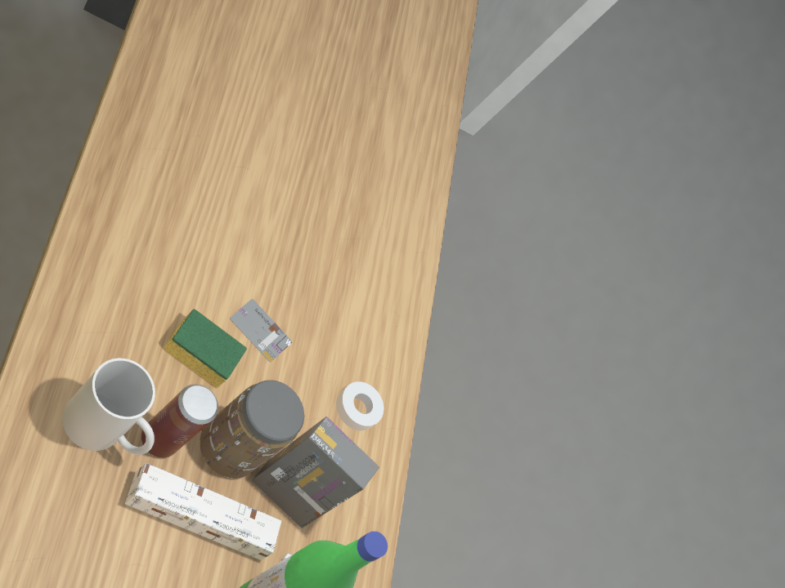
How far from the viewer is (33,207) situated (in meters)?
2.604

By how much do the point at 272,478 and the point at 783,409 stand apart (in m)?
2.266

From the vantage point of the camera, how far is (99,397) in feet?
5.390

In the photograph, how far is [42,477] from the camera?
1.561 m

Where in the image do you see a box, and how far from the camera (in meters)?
(316, 473), 1.622 meters

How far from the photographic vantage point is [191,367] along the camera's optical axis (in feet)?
5.674

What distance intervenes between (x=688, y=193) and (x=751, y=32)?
35.36 inches

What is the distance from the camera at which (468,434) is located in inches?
115.73

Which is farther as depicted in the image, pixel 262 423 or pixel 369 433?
pixel 369 433

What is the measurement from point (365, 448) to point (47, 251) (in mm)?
522

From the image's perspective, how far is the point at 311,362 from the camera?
6.057 ft

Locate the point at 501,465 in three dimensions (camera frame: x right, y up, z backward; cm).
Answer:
(25.3, -39.7, -295.0)

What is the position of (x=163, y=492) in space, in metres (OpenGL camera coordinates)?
(-0.287, -0.248, -1.594)

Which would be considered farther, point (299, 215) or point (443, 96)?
point (443, 96)

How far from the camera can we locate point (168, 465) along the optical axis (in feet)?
5.432

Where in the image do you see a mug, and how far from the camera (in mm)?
[118,397], 1633 mm

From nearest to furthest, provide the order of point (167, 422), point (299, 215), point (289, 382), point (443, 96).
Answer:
point (167, 422)
point (289, 382)
point (299, 215)
point (443, 96)

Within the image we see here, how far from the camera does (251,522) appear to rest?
1640 millimetres

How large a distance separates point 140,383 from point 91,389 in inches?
3.06
